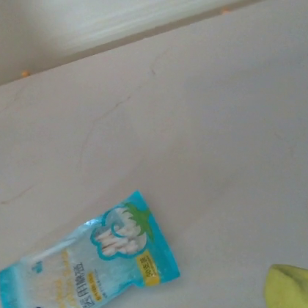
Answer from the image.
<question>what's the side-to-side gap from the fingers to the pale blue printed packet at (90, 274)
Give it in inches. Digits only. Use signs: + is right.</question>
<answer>-1.0</answer>
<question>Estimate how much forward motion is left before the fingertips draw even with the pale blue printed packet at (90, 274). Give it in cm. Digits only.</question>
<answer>11.4</answer>
